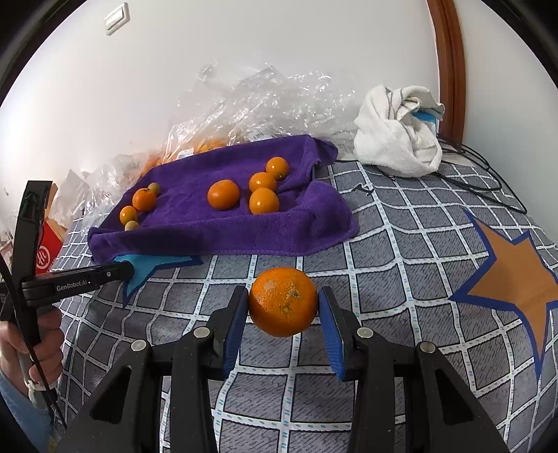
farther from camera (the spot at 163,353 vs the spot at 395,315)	The spot at 395,315
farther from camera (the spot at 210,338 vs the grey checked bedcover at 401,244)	The grey checked bedcover at 401,244
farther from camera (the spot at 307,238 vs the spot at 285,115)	The spot at 285,115
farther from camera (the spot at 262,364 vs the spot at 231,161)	The spot at 231,161
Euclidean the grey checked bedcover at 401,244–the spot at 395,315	72 millimetres
